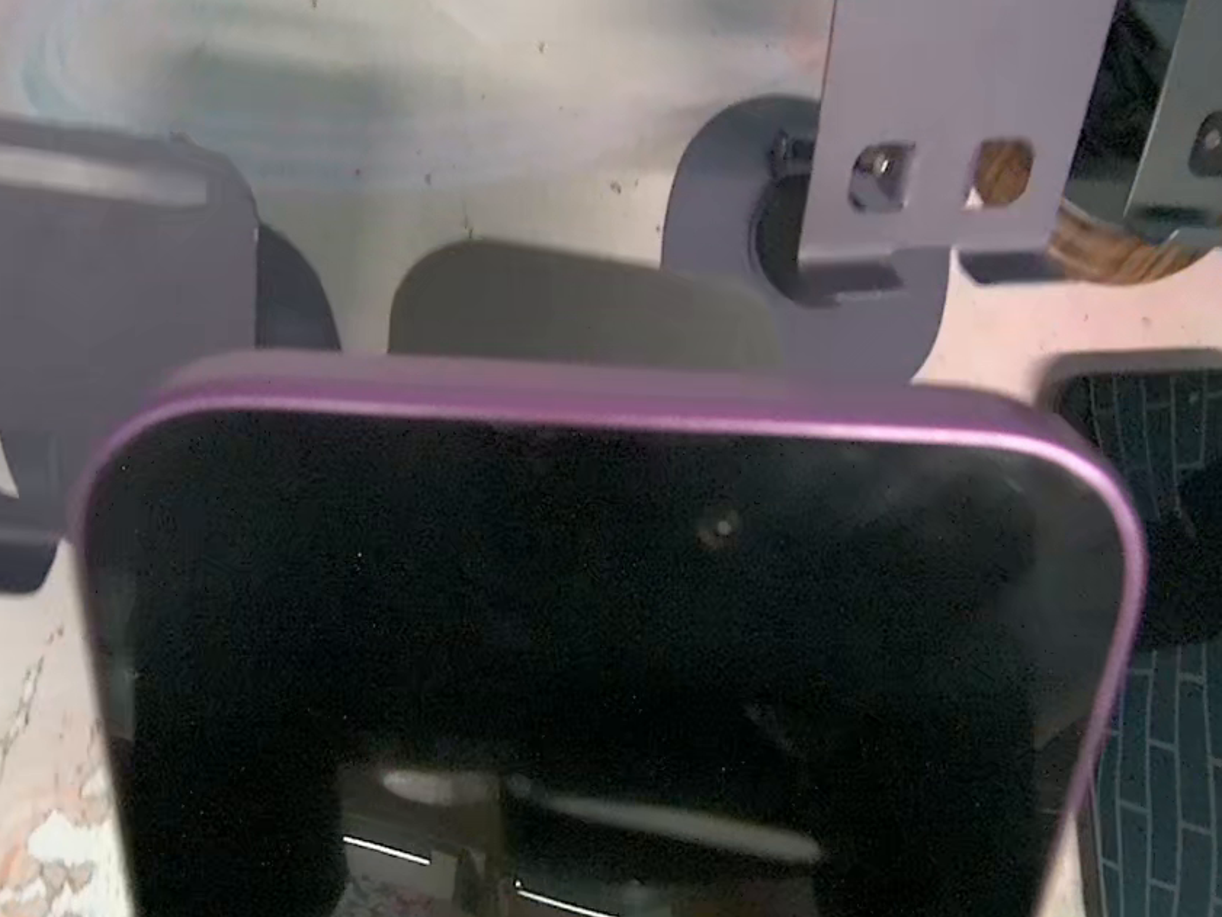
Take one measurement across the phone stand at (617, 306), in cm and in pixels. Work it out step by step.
Physical size ~ 10.2 cm
Opposite edges: (396, 294), (770, 315)
Size in the image = sqrt((770 - 396)**2 + (315 - 294)**2) = 375 px
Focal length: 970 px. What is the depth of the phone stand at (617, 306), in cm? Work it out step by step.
Depth = focal length * physical size / size in the image = 970 * 10.2 / 375 = 26.4 cm
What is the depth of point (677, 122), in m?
0.274
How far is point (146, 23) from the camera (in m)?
0.256
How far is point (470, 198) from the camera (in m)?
0.262
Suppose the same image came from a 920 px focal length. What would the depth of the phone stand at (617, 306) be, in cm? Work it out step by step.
Depth = focal length * physical size / size in the image = 920 * 10.2 / 375 = 25.0 cm
